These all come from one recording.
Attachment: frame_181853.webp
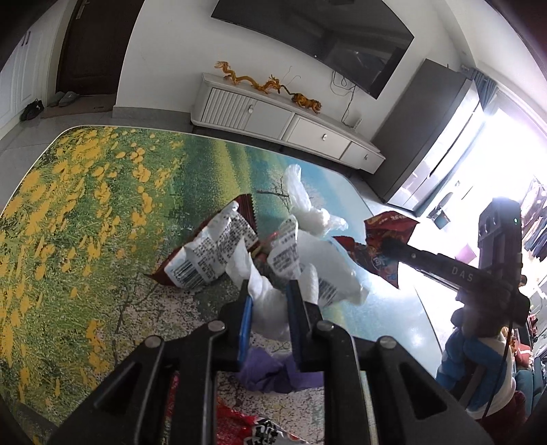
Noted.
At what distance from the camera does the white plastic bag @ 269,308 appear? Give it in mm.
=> 111 millimeters
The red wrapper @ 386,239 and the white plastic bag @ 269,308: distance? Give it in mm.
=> 146 millimeters
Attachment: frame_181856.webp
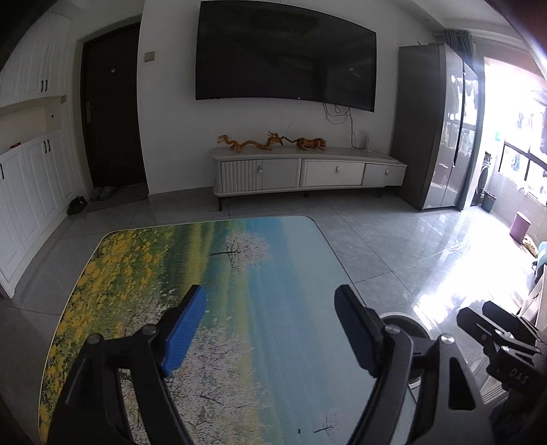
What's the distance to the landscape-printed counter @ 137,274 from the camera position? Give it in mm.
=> 353 millimeters
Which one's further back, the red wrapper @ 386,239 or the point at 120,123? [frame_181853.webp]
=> The point at 120,123
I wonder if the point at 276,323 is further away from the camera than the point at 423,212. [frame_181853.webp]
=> No
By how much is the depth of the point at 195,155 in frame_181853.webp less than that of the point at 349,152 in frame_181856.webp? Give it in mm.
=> 1388 millimeters
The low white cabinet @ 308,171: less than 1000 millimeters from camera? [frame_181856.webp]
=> No
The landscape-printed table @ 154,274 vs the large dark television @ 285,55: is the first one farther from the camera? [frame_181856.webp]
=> No
